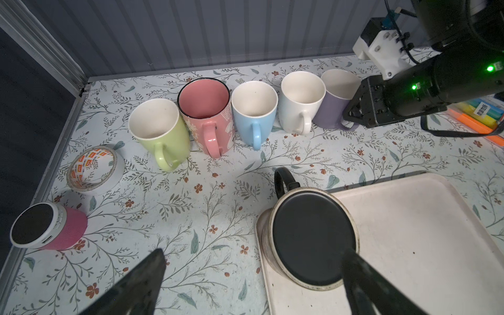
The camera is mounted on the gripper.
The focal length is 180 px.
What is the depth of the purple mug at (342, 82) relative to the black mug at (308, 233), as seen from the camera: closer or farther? farther
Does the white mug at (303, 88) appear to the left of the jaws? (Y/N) N
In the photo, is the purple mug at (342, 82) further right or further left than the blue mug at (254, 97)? right
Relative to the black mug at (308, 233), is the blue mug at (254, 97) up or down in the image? up
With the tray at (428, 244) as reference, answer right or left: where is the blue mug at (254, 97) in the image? left
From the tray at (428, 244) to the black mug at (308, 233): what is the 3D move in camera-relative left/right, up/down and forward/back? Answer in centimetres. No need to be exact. left: 23cm, up: 6cm, back: 9cm
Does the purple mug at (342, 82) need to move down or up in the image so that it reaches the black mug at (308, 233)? down
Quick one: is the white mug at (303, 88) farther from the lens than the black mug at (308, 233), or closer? farther
